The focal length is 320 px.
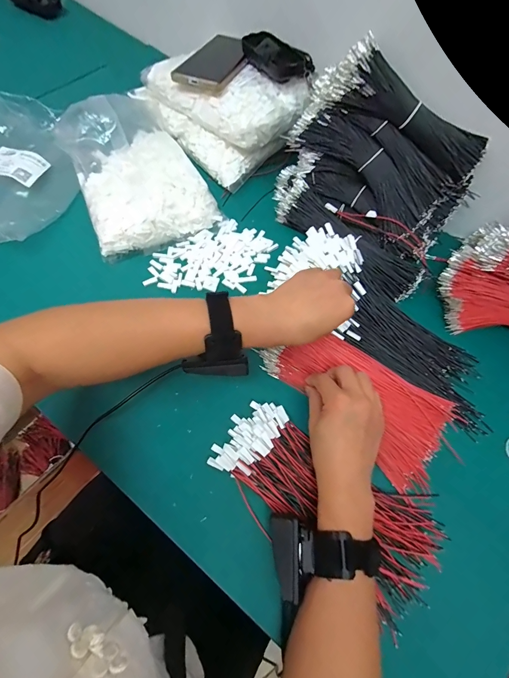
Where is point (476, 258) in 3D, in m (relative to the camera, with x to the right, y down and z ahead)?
(0.298, -0.109, 0.434)

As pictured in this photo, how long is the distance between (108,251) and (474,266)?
489 millimetres

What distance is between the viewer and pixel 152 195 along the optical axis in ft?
1.438

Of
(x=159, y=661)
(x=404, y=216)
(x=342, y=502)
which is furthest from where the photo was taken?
(x=404, y=216)

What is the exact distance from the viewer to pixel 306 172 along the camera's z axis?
488 mm

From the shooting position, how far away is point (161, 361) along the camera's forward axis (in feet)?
0.989

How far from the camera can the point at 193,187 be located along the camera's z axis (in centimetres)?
46.6

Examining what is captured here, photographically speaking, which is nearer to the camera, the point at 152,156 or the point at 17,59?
the point at 152,156

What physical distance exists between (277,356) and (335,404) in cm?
11.3

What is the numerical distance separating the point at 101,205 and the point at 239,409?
0.323 m

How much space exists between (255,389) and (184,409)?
8.7 centimetres

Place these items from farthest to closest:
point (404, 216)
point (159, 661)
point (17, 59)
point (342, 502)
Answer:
point (17, 59), point (404, 216), point (159, 661), point (342, 502)

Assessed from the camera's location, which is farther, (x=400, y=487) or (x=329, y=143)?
(x=329, y=143)

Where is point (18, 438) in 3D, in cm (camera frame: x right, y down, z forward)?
(-71.2, 30.0, 97.3)

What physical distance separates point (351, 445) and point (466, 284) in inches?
11.75

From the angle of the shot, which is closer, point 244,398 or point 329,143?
point 244,398

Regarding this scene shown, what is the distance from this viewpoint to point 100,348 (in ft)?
0.899

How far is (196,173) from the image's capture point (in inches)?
19.24

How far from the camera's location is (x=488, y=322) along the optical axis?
0.451m

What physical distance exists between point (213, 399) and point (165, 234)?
24.0 centimetres

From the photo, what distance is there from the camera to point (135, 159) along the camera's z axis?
481 millimetres

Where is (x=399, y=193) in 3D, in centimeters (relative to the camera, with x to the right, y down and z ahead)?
(20.2, -20.4, 45.1)

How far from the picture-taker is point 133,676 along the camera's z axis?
0.684 ft
